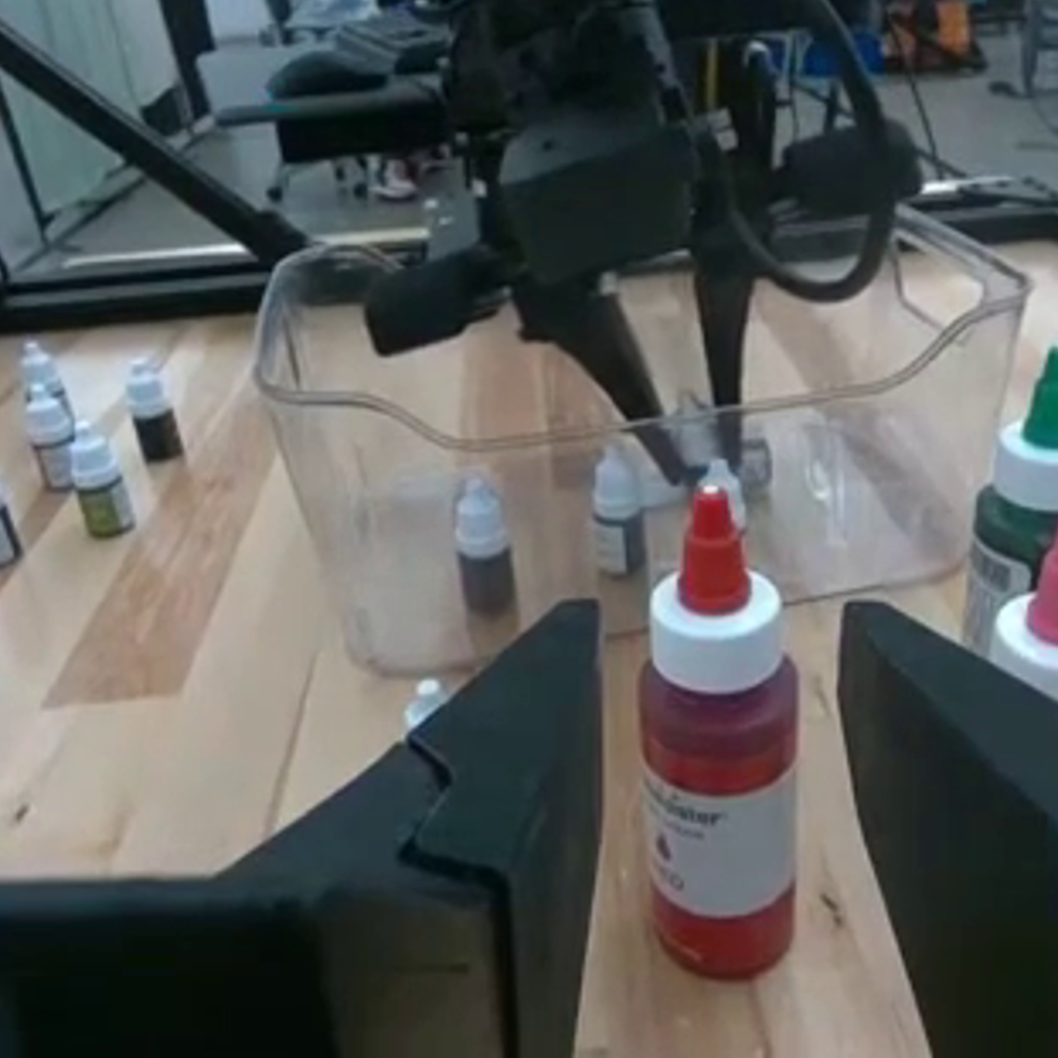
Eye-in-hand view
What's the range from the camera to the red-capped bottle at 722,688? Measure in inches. That's 8.7 in.
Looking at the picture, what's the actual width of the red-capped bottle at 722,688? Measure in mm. The red-capped bottle at 722,688: about 32 mm.
